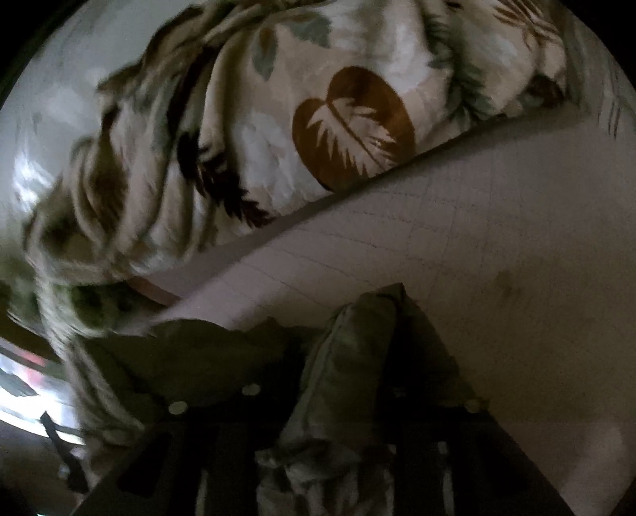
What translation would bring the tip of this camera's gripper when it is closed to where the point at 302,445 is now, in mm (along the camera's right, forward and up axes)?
(-8, -60, -20)

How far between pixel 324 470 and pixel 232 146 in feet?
0.85

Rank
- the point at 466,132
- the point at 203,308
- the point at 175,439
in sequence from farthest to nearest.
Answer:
the point at 203,308, the point at 466,132, the point at 175,439

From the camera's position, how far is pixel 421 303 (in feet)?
0.60

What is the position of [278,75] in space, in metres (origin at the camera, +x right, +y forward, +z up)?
(-0.041, 0.165, 0.187)

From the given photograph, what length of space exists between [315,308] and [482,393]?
16.2cm

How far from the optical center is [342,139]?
19.9 cm

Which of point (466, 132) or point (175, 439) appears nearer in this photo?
point (175, 439)

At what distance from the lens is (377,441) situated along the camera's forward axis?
0.220 feet

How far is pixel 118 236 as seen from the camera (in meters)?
0.24

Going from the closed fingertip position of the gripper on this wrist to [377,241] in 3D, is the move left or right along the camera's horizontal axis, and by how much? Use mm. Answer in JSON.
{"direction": "right", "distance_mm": 50}

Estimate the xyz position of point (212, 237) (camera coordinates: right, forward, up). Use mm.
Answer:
(-139, 286, 51)

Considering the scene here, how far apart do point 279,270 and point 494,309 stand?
21.2cm

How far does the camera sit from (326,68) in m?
0.16

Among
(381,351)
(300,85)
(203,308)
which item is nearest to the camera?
(381,351)

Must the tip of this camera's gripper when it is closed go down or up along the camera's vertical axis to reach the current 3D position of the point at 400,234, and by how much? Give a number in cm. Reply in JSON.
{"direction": "up", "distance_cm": 7.6}

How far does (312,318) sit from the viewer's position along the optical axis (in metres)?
0.22

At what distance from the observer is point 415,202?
0.22 metres

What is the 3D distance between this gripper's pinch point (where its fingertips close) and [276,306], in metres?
0.13

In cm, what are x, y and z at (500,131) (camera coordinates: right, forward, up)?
(20.9, 19.1, 17.3)

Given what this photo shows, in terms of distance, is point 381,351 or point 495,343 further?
point 495,343

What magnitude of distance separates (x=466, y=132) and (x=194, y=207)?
0.32 meters

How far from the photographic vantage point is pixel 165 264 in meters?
0.28

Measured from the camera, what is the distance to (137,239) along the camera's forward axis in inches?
9.68

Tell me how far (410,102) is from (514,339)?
206 millimetres

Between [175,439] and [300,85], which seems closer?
[175,439]

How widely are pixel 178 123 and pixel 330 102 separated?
0.515 ft
